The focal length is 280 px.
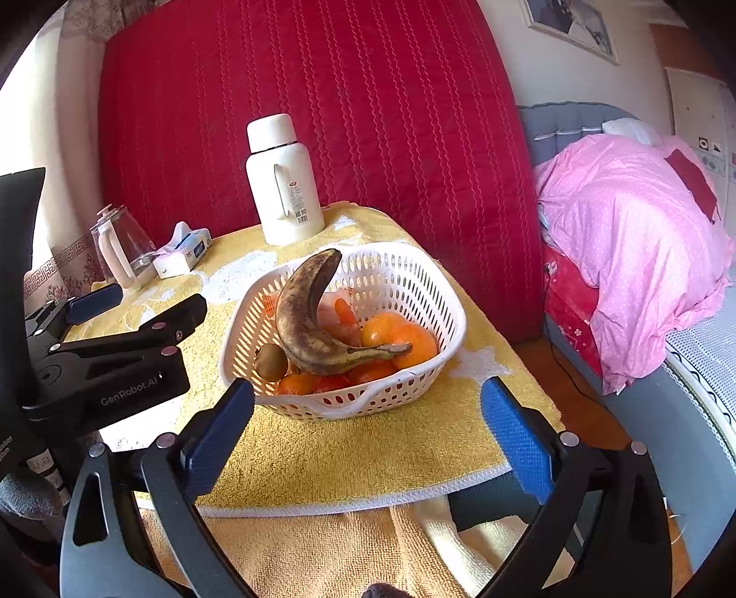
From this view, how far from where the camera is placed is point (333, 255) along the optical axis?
239 mm

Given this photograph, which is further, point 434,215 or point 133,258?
point 434,215

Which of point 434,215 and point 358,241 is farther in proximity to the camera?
point 434,215

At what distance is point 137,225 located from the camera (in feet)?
1.56

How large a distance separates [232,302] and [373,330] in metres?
0.24

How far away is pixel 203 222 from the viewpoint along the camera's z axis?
85.8 cm

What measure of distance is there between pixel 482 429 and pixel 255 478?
164mm

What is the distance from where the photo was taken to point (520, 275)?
1009 millimetres

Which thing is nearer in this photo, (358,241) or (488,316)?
(358,241)

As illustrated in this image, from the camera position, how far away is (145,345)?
97 mm

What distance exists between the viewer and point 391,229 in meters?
0.51

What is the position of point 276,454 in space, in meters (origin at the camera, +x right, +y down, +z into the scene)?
(-0.064, 0.111, 0.178)

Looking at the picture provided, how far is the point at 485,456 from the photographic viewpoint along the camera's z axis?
155mm

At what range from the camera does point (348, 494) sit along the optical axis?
5.71 inches

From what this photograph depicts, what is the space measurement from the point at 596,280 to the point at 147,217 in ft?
5.41

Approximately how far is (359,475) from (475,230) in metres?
0.96

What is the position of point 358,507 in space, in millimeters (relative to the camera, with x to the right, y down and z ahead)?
(-4, 123, 137)

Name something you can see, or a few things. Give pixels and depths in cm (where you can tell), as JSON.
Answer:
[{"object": "tissue pack", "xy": [184, 251], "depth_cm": 47.4}, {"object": "glass kettle", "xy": [119, 249]}, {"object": "kiwi", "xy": [272, 361], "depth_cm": 19.5}, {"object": "cream thermos", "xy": [283, 184], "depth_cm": 44.5}, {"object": "white perforated basket", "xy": [423, 295], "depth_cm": 23.8}, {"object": "brown-spotted banana", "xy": [304, 322], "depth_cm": 19.2}]
